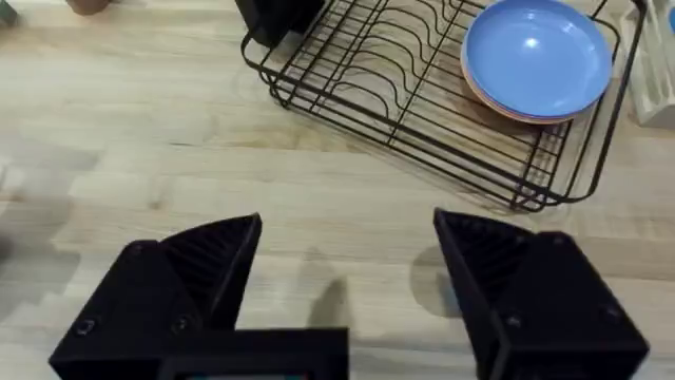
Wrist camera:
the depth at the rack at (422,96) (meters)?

Approx. 0.514 m

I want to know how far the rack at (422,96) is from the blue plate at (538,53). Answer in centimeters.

Approx. 15.8 cm

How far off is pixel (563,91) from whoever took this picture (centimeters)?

Approx. 47.6 cm

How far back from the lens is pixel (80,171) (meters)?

Approx. 0.485 m

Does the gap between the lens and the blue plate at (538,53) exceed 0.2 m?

Yes

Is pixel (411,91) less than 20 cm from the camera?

No

